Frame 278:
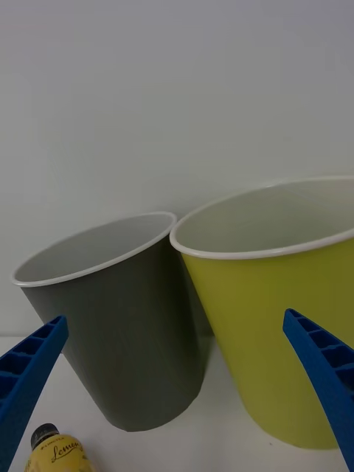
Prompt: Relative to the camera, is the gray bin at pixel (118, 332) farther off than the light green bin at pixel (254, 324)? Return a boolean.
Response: True

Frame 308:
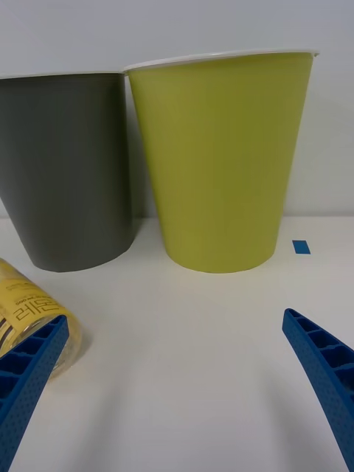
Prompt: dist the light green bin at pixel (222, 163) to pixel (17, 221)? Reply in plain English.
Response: Just about 264mm.

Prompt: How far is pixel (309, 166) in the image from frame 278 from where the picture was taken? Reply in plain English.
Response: Somewhere near 349mm.

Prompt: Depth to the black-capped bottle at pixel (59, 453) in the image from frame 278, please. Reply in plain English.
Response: Approximately 286mm.

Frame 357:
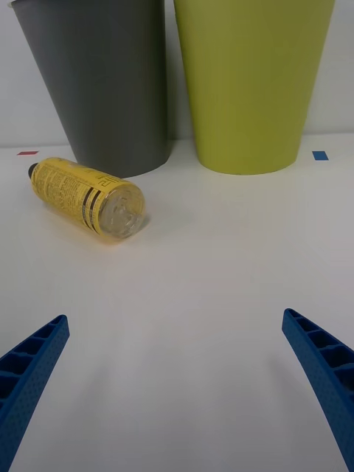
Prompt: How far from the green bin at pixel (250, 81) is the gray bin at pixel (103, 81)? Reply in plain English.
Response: Close to 181mm.

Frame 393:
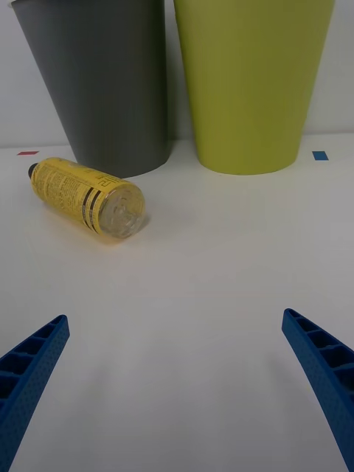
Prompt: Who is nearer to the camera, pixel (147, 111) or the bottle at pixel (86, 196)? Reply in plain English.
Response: The nearer one is the bottle at pixel (86, 196).

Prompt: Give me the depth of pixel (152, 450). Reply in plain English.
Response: It's roughly 156mm from the lens.

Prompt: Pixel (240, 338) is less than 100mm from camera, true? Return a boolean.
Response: False

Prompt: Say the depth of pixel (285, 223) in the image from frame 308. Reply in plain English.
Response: 464mm.

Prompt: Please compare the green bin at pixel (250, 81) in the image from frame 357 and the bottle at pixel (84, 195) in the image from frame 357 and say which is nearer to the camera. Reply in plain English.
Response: Going with the bottle.

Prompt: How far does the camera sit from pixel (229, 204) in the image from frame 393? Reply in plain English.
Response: It's roughly 357mm from the lens.

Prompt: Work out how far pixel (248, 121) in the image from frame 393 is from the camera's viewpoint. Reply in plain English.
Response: Pixel (248, 121) in the image from frame 393 sits about 368mm away.

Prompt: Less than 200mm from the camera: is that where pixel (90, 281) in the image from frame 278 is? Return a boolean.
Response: False

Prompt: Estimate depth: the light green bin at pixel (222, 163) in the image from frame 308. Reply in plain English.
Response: Approximately 283mm.

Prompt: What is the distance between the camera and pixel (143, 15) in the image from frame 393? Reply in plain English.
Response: Roughly 341mm from the viewpoint.

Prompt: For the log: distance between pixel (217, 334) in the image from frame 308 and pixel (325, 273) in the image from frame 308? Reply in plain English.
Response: roughly 161mm

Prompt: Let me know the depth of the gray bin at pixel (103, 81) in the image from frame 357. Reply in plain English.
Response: Looks like 363mm.

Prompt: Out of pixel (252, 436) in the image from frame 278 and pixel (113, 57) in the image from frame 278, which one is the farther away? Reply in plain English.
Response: Farther: pixel (113, 57) in the image from frame 278

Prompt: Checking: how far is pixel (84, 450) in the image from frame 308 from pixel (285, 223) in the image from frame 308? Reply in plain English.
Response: Roughly 398mm in a straight line.

